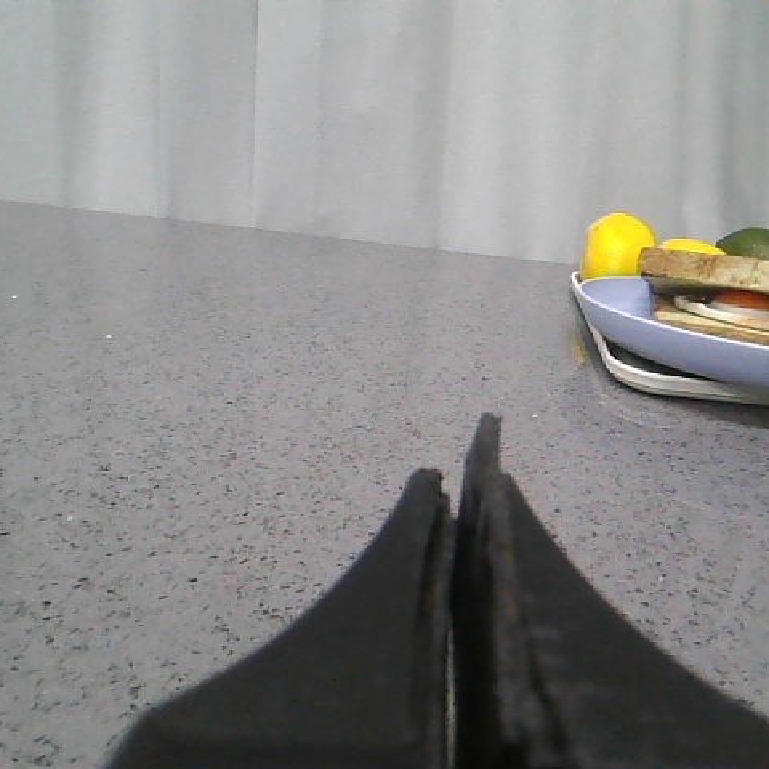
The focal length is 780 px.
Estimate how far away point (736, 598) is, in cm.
28.2
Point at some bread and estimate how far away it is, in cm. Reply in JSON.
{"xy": [672, 273], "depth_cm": 50.1}
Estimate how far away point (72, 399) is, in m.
0.381
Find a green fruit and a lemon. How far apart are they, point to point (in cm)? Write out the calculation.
Green fruit: at (753, 241), depth ≈ 65.4 cm
Lemon: at (619, 236), depth ≈ 63.9 cm
Gap across the image ≈ 11.4 cm
Depth gap = 65.4 − 63.9 = 1.5 cm
Straight-line distance = √(gap across the image² + depth gap²) = √(11.4² + 1.5²) = 11.5 cm
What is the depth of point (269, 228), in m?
0.781
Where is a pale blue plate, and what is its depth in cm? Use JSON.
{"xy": [758, 372], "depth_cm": 42.1}
